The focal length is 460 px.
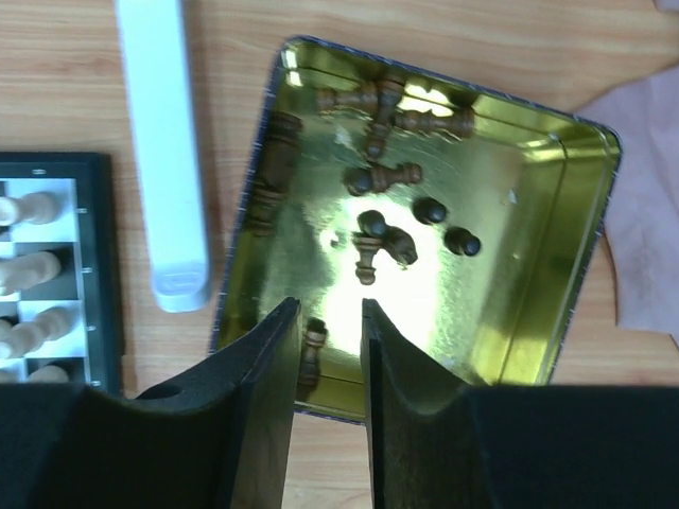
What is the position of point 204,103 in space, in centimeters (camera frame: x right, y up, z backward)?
(-7.4, 8.2, -24.9)

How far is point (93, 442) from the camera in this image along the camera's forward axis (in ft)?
0.125

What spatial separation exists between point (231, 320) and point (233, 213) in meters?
0.060

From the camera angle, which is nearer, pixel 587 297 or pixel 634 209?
pixel 634 209

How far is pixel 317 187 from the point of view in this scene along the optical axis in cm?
25.7

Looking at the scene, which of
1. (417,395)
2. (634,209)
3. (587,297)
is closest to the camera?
(417,395)

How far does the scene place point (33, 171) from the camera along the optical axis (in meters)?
0.234

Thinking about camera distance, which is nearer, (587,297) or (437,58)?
(437,58)

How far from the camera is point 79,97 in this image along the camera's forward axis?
0.245 meters

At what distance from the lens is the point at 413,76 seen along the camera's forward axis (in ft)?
0.710

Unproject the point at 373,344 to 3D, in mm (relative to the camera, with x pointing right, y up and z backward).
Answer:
(8, -20, -103)

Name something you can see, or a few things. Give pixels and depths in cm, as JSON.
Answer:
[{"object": "gold tray", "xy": [597, 159], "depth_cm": 22.8}]

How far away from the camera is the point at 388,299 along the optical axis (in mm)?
270

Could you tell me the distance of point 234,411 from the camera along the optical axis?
69mm

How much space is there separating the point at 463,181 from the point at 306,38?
0.119 meters

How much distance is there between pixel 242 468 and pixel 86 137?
235 mm

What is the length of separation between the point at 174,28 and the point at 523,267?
0.755ft

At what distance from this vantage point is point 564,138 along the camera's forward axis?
0.250 meters
